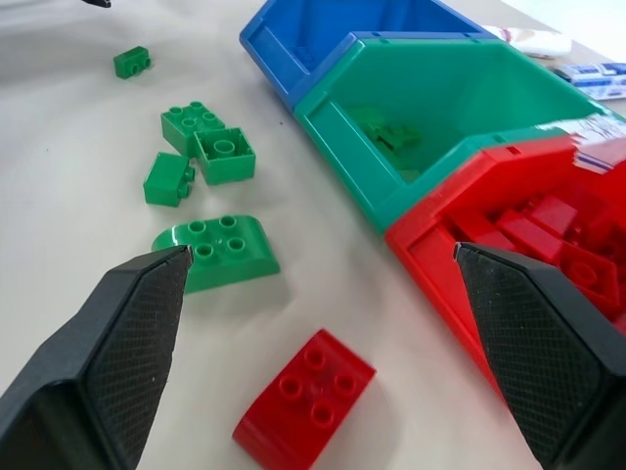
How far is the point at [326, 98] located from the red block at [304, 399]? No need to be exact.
7 in
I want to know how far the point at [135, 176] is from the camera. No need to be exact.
10 in
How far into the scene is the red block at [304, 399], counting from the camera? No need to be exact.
6 in
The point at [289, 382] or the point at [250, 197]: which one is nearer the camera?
the point at [289, 382]
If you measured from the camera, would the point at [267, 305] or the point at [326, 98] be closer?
the point at [267, 305]
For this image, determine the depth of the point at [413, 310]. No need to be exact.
8 in
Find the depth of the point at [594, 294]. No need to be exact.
7 in
